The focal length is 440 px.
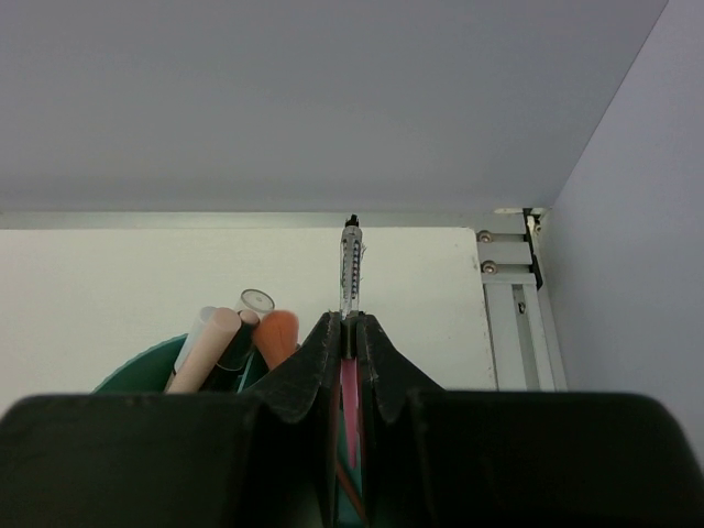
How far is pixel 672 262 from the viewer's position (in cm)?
21.9

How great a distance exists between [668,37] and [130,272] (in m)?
0.382

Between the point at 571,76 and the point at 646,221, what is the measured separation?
0.327 feet

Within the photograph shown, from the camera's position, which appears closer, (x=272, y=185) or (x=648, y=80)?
(x=648, y=80)

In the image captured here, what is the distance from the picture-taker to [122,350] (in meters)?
0.307

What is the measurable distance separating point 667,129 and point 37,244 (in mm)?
452

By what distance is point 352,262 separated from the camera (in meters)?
0.127

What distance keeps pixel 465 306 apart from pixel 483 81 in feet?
0.494

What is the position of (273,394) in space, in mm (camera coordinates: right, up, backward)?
(-14, -24, -80)

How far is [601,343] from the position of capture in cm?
28.0

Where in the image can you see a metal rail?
(517, 319)

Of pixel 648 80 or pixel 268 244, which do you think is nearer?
pixel 648 80

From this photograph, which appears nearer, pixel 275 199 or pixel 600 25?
pixel 600 25

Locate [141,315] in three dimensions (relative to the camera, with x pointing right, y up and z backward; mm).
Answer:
(-154, -39, -320)

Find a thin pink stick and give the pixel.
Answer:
(350,265)

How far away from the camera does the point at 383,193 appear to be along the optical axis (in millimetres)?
361

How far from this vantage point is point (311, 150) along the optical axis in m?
0.326

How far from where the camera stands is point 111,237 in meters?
0.359

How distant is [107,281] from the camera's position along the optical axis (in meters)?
0.337
